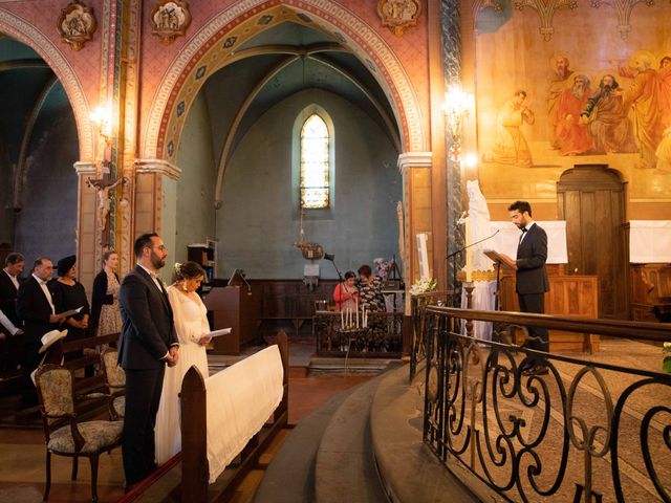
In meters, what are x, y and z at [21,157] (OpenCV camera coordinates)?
(-8.29, -2.48, 13.13)

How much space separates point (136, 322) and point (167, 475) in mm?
945

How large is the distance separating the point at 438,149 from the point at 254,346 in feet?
16.5

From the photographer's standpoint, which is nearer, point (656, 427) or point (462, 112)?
point (656, 427)

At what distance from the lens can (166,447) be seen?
3.51m

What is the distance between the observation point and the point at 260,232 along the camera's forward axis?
46.8ft

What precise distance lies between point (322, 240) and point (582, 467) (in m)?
11.7

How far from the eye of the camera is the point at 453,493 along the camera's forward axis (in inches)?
87.8

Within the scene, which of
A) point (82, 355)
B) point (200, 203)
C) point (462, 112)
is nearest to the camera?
point (82, 355)

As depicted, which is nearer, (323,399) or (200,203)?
(323,399)

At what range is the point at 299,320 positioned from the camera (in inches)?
523

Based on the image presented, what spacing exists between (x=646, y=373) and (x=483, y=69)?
7.68 metres

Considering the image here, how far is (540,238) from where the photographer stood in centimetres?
461

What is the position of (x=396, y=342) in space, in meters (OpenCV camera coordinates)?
(0.98, 1.44, 7.92)

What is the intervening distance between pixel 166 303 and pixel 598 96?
7599 millimetres

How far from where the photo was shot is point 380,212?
14.0 metres

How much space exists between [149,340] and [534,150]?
6932mm

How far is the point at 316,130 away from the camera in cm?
1457

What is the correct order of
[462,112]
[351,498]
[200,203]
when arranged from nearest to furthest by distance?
[351,498] → [462,112] → [200,203]

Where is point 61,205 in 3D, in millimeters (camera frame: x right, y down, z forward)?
(-7234, -1203, 13125)

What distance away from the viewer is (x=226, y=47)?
30.7 feet

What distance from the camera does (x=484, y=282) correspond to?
240 inches

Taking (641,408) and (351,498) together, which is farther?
(641,408)
